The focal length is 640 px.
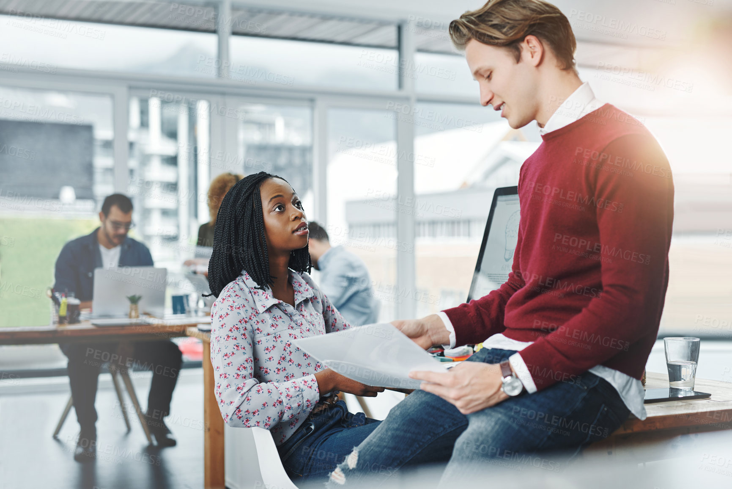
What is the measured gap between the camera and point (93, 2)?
4.80 m

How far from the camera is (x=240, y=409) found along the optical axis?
1.50 m

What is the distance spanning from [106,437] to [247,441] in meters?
1.43

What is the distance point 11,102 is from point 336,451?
4.20 meters

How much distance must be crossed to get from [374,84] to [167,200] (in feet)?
6.96

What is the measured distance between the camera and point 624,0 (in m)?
5.80

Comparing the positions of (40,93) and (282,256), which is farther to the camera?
(40,93)

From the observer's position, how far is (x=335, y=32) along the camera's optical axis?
18.5ft

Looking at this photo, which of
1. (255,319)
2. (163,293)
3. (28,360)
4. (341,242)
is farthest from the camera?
(341,242)

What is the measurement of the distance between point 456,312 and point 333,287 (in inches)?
91.5

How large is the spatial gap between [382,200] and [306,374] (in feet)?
13.9

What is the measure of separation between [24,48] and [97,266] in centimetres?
174

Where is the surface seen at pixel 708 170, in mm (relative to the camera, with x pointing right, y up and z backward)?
(3533, 762, -6594)

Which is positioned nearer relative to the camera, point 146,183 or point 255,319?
point 255,319

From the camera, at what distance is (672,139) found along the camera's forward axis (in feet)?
20.9

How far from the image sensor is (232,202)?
1783mm

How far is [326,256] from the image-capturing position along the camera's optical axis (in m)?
3.69

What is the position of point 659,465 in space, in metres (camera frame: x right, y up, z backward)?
(0.31, -0.24, -0.68)

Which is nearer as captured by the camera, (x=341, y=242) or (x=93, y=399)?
(x=93, y=399)

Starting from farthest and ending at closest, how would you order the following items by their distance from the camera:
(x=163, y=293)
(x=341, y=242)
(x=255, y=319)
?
(x=341, y=242) > (x=163, y=293) > (x=255, y=319)

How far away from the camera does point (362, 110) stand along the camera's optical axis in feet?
19.0

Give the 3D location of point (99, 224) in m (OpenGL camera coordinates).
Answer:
(-1.99, 0.15, -4.78)

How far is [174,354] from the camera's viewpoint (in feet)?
13.3
